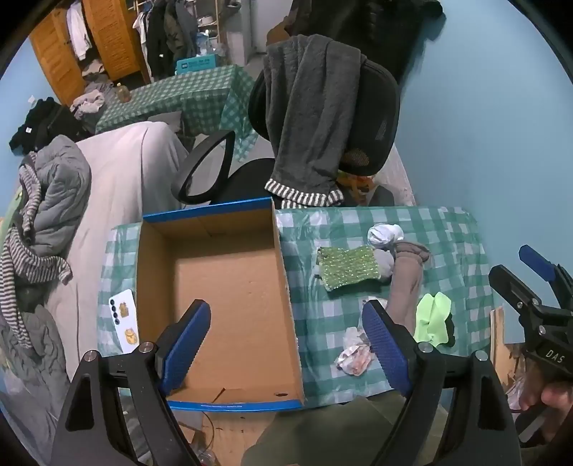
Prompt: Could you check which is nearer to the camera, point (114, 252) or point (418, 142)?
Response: Point (114, 252).

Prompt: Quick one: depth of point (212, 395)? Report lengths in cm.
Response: Roughly 27.9 centimeters.

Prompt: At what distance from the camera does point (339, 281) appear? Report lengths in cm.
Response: 37.0 centimeters or so.

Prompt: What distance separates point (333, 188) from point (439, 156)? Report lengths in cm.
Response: About 43.6 centimeters apart.

